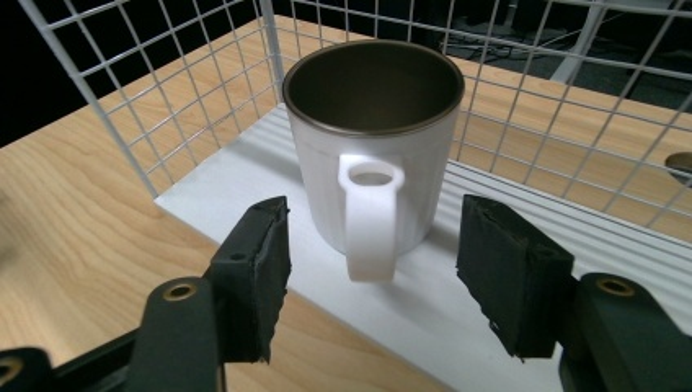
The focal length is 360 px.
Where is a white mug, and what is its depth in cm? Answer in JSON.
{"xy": [371, 155], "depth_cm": 14.9}
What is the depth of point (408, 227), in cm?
19.7
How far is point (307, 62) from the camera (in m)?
0.19
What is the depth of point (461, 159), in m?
0.30
